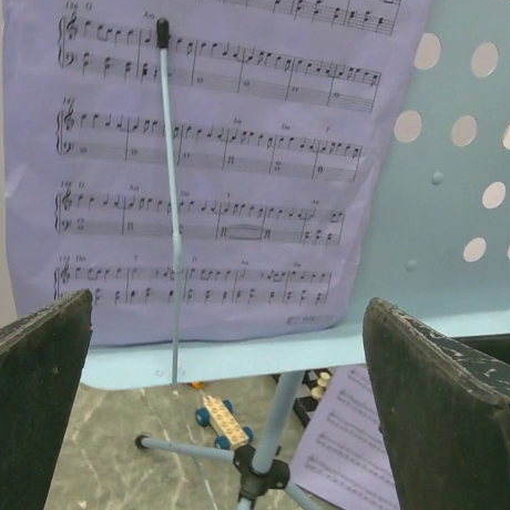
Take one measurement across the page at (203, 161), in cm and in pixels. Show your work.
Real span: about 20.6 cm
Edges: (7, 161), (381, 161)
Apparent span = 381 - 7 = 374 px
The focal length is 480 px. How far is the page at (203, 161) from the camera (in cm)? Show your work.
Distance = focal length * real span / apparent span = 480 * 20.6 / 374 = 26.4 cm
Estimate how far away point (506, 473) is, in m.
0.067
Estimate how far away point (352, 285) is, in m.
0.318
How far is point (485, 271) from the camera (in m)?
0.364
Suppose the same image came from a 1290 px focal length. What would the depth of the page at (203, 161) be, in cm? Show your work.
Distance = focal length * real span / apparent span = 1290 * 20.6 / 374 = 71.1 cm
